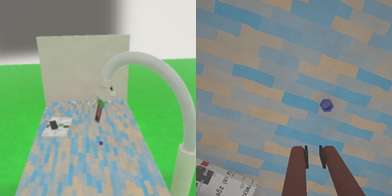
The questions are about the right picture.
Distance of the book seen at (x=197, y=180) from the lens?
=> Roughly 27.8 cm.
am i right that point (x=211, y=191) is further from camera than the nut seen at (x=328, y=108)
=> Yes.
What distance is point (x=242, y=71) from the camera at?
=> Roughly 23.8 cm.
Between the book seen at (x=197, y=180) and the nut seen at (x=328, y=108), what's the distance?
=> Roughly 26.3 cm.
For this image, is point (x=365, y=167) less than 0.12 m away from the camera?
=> No.
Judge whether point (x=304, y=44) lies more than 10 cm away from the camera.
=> Yes.
